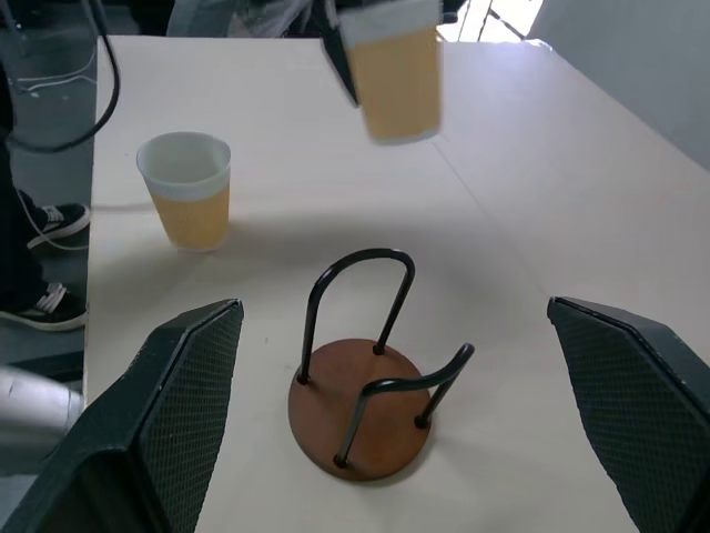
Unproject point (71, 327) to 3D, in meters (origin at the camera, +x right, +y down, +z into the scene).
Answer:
(-0.704, 0.154, 1.091)

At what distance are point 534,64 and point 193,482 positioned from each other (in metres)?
0.88

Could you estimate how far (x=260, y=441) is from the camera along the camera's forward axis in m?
0.29

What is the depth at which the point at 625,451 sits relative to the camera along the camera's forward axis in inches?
2.94

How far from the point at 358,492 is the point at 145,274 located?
0.784 feet

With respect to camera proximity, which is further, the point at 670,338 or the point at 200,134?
the point at 200,134

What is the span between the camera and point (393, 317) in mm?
292

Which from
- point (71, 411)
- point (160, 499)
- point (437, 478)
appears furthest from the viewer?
point (71, 411)

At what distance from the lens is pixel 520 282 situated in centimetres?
41.4

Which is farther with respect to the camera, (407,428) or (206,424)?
(407,428)

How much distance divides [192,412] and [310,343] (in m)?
0.19

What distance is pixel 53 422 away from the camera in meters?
0.42

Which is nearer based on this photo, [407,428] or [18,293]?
[407,428]

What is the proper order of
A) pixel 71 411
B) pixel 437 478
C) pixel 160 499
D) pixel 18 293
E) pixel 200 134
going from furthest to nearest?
pixel 18 293 > pixel 71 411 > pixel 200 134 > pixel 437 478 > pixel 160 499

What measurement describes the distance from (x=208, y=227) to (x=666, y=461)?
1.139ft

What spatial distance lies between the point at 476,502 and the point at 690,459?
251 millimetres

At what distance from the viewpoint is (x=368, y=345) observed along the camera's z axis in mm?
338

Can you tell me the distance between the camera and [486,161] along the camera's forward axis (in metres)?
0.54

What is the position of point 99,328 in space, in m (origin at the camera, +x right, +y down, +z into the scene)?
(-0.188, 0.046, 0.324)

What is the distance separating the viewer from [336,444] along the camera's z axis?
286 millimetres

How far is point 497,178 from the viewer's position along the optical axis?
52.3 centimetres

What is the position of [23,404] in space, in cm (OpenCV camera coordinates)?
(-30.3, 12.9, 39.9)

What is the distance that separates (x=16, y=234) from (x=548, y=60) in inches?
46.14
